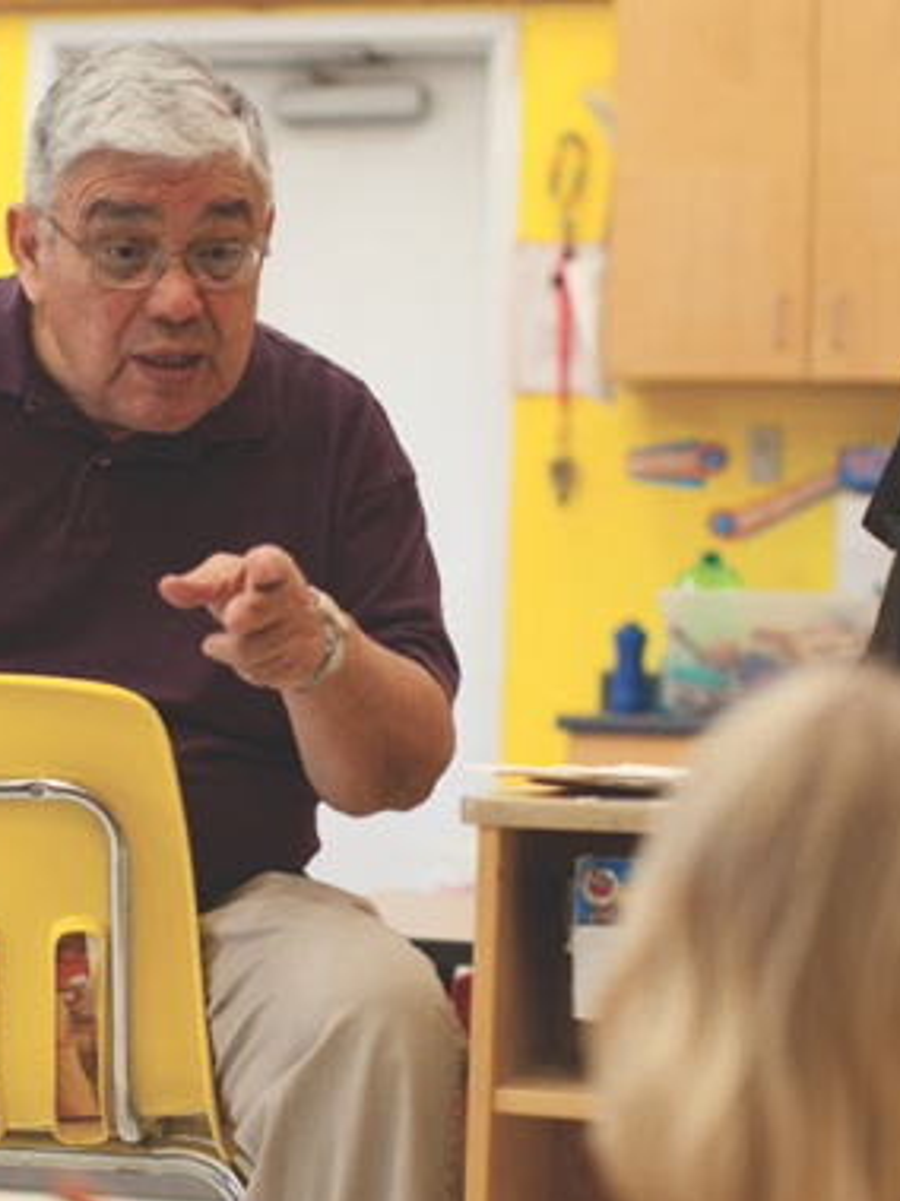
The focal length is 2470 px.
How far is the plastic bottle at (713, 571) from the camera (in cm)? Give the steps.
Edge pixels: (678, 579), (741, 579)
Actual size: about 13.1 cm
Apparent size = 741 - 678 = 63 px
Depth = focal length * actual size / apparent size = 2470 * 13.1 / 63 = 513.6 cm
